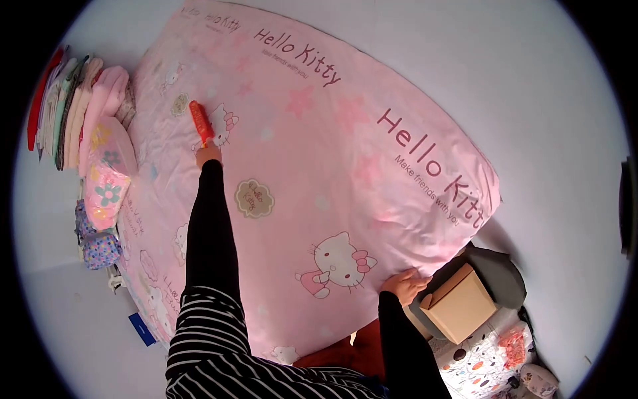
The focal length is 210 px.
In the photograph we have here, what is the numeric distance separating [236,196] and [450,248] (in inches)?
25.73

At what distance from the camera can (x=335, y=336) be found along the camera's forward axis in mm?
574

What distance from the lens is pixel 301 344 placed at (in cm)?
59.4

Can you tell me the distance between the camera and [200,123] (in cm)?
53.4

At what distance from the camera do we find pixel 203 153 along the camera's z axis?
1.552 ft

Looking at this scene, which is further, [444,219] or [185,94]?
[185,94]

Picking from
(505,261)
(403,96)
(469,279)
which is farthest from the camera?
(469,279)

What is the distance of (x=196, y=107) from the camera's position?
542 mm

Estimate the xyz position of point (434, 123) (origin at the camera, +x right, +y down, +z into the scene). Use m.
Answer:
(0.285, -0.216, 0.437)

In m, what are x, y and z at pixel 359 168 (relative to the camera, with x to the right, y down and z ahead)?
(0.097, -0.104, 0.534)

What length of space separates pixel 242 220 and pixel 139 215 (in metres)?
0.770

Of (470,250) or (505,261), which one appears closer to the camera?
(505,261)

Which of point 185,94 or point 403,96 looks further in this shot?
point 185,94

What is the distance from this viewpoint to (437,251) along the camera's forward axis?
49.2 cm

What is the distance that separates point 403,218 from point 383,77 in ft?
1.299

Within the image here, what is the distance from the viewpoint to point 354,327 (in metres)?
0.559

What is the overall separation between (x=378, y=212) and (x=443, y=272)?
0.523 m

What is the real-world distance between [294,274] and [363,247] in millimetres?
223

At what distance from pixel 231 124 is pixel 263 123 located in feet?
0.396

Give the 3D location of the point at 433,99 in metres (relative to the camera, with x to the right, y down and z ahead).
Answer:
(0.283, -0.277, 0.418)

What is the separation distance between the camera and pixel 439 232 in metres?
0.483

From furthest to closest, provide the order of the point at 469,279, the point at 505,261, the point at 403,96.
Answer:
the point at 469,279, the point at 505,261, the point at 403,96

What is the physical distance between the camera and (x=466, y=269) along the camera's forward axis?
2.184ft
